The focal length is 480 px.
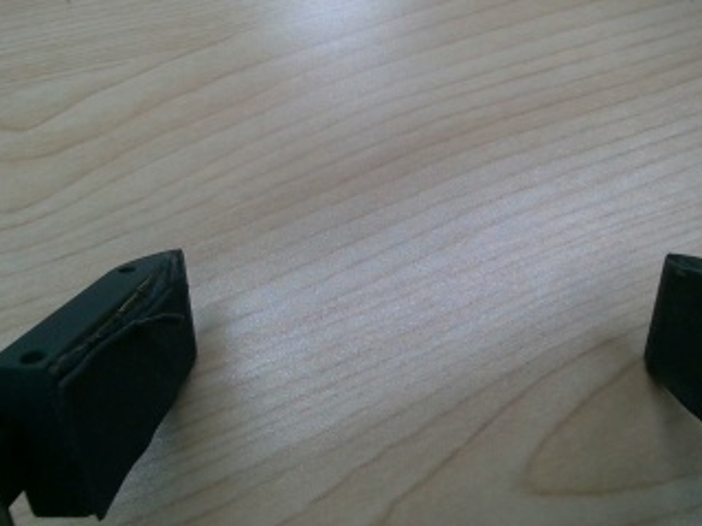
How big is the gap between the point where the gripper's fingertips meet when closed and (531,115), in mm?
53

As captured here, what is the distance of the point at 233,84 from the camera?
5.06 inches

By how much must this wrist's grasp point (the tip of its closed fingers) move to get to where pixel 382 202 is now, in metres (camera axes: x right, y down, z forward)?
(-0.007, -0.016, 0.001)

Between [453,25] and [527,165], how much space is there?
51mm

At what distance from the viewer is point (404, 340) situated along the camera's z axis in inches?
3.85

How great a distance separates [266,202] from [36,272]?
0.172 feet

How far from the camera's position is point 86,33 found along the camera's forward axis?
0.138 m

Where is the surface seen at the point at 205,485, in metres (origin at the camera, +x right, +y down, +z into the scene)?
(-0.027, 0.041, 0.088)

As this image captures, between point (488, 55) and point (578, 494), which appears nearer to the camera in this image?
point (578, 494)

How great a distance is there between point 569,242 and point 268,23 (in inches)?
4.05

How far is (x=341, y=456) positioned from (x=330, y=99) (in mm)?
87

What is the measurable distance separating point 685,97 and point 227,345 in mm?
132

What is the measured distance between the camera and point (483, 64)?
0.423 feet

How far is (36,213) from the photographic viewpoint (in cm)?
11.4

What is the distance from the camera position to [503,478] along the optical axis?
0.086 m

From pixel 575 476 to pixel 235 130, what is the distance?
10.8 cm

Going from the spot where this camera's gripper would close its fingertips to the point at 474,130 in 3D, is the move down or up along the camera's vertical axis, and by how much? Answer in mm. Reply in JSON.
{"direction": "up", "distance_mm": 36}

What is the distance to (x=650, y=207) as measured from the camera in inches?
4.28

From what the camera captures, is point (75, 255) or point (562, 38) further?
point (562, 38)

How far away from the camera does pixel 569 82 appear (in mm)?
125

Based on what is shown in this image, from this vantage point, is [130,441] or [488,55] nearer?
[130,441]

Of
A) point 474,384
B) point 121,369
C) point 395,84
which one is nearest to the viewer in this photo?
point 121,369

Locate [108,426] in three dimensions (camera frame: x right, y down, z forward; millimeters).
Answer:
(-31, 21, 63)

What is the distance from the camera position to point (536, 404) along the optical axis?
0.091 meters

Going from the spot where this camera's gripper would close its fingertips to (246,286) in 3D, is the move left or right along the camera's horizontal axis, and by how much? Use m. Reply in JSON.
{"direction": "left", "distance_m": 0.037}

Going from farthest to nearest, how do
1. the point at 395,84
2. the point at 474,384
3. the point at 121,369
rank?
1. the point at 395,84
2. the point at 474,384
3. the point at 121,369

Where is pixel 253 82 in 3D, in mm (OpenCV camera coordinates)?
(-26, -49, 129)
